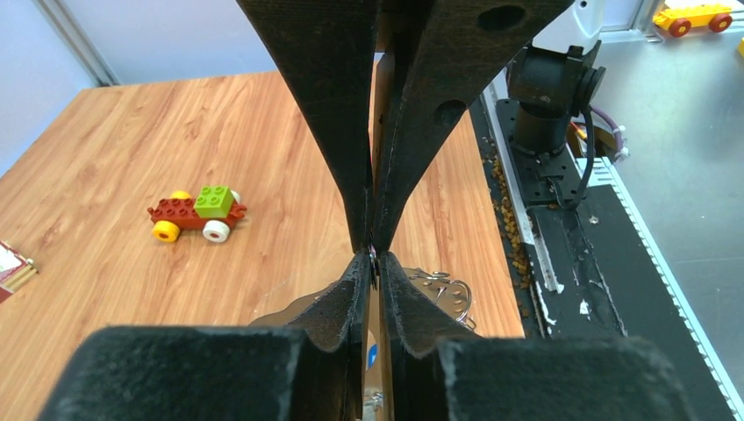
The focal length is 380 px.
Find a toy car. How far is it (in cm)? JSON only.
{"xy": [210, 214], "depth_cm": 42.5}
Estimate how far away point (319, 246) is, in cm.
42.5
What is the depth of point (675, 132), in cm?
48.5
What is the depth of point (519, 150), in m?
0.480
